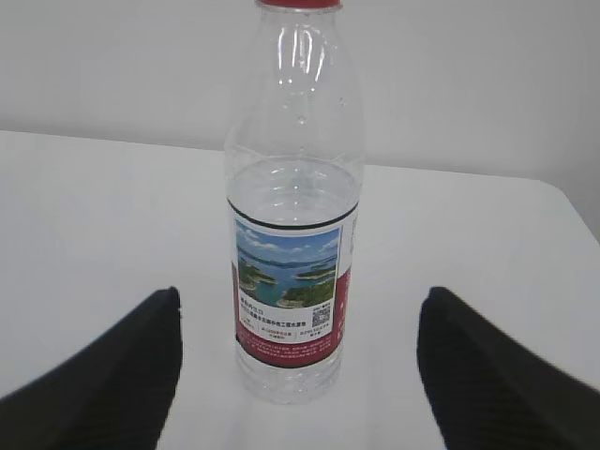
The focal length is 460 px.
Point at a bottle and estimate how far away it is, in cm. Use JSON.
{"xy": [294, 144], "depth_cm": 18.9}
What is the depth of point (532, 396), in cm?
7.1
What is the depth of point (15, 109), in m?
0.550
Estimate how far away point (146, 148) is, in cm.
52.5
